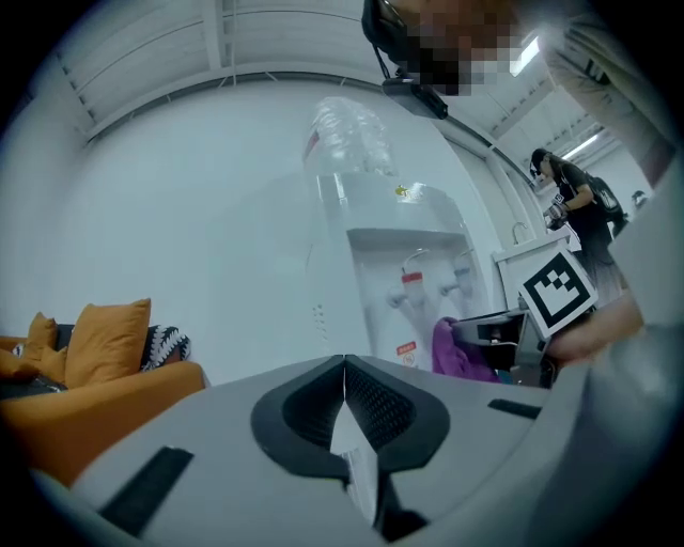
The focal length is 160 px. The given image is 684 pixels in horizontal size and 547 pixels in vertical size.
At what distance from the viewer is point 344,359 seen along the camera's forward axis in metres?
0.10

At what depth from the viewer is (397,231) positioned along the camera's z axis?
21.2 cm

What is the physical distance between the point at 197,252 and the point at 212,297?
191 mm

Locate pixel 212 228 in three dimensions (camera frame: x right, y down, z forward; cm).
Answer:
(-50.4, -18.0, 51.3)

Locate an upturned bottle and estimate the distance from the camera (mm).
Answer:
(347,134), 332 mm

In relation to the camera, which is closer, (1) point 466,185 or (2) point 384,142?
(2) point 384,142

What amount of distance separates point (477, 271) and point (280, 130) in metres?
1.14

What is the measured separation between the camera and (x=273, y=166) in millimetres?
641

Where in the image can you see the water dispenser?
(397,278)

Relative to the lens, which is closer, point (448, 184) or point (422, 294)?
point (422, 294)

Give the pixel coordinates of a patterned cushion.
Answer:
(164, 345)

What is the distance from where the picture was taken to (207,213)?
52.2 centimetres

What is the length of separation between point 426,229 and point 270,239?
0.51 metres

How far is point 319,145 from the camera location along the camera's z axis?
34.0 centimetres

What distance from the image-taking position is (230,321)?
44.8 centimetres

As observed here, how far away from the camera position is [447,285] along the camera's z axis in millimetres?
248

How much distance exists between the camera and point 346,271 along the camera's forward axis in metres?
0.18

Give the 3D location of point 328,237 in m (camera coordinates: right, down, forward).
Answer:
(-0.016, -0.043, 0.186)

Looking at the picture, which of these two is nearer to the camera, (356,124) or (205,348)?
(356,124)

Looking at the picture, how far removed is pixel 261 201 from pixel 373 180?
0.54 meters
